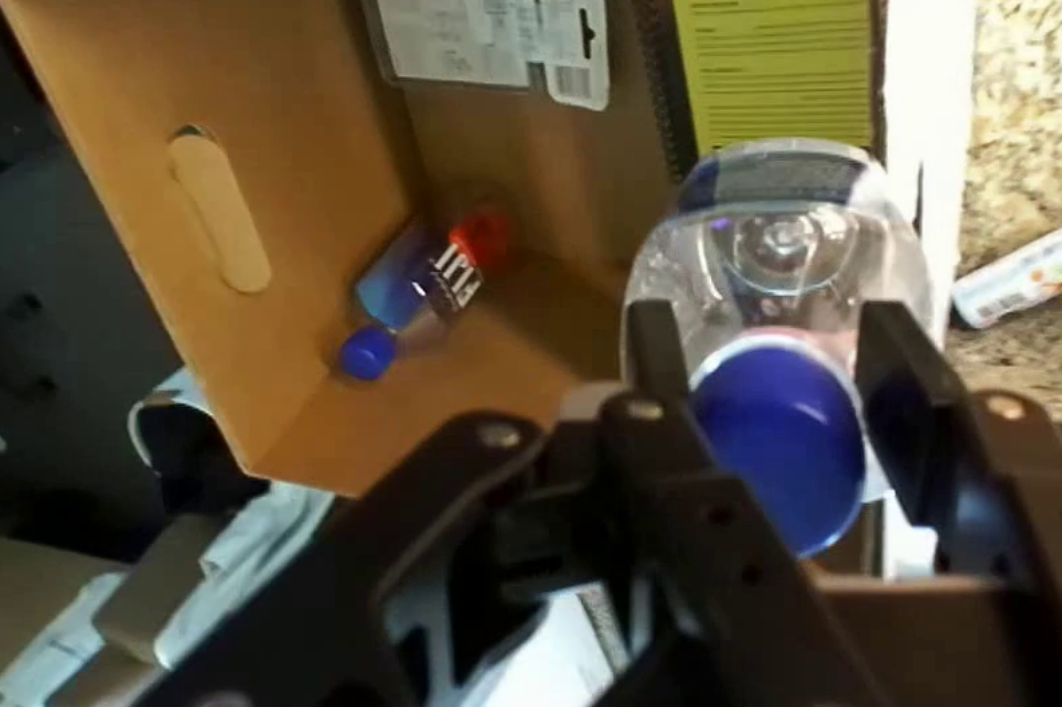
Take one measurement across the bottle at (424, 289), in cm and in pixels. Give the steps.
Real size ≈ 6.8 cm
Endpoints: (383, 253), (455, 317)
Size in the image = √((455 − 383)² + (317 − 253)²) = 96 px
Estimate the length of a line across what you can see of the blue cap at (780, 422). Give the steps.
Real size ≈ 3.1 cm
Endpoints: (728, 359), (856, 514)
Size in the image = √((856 − 728)² + (514 − 359)²) = 201 px
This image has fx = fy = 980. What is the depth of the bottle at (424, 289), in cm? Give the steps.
Depth = focal length × real size ÷ size in the image = 980 × 6.8 ÷ 96 = 69.4 cm
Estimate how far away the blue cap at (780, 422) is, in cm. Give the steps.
Depth = focal length × real size ÷ size in the image = 980 × 3.1 ÷ 201 = 15.1 cm
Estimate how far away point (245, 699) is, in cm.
8.0
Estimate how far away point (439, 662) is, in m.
0.102
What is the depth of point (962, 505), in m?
0.125
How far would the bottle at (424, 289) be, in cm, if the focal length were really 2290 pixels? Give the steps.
Depth = focal length × real size ÷ size in the image = 2290 × 6.8 ÷ 96 = 162.2 cm
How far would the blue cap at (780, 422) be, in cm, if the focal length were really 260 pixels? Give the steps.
Depth = focal length × real size ÷ size in the image = 260 × 3.1 ÷ 201 = 4.0 cm
